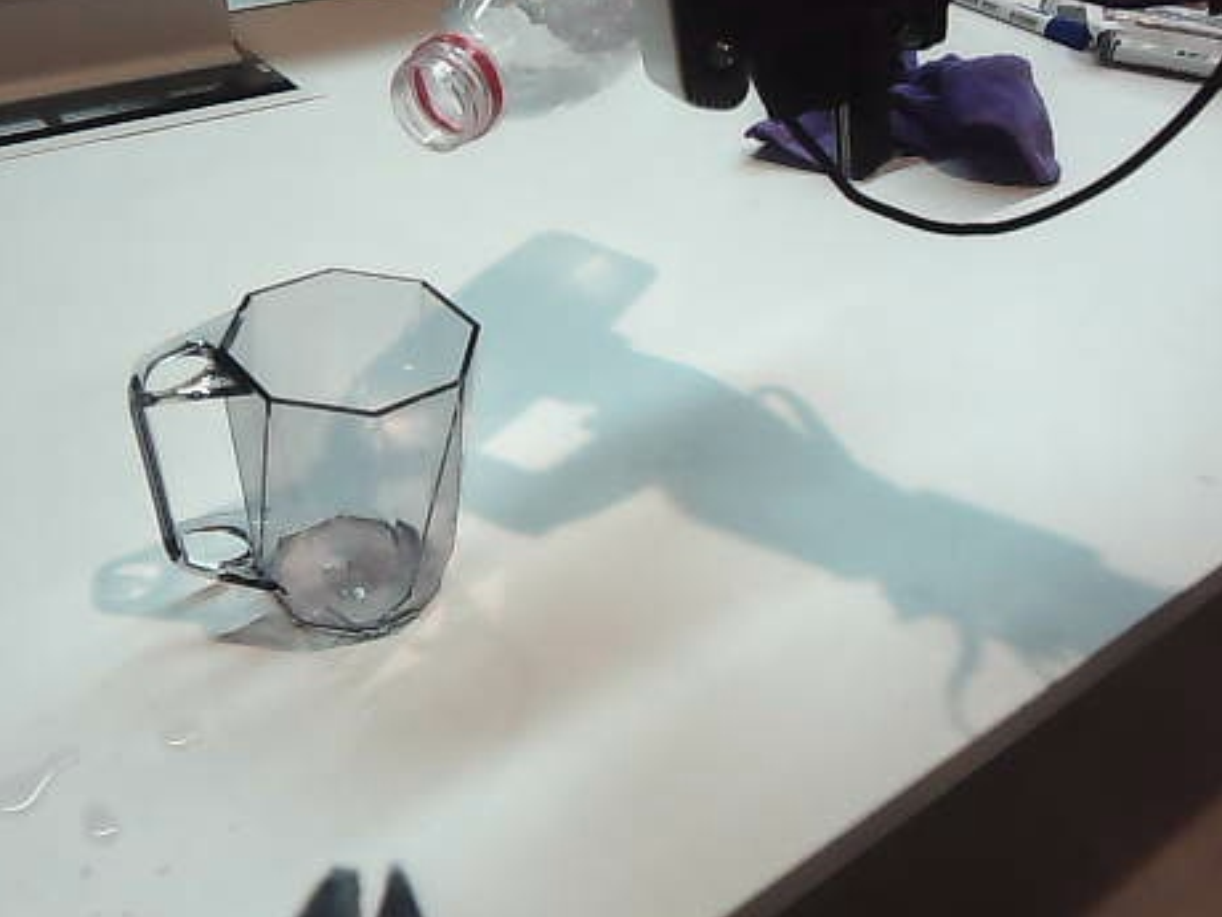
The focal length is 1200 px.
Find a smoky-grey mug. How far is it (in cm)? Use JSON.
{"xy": [330, 458], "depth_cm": 35.5}
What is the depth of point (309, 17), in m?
0.86
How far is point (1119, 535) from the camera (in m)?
0.48
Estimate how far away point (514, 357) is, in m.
0.55
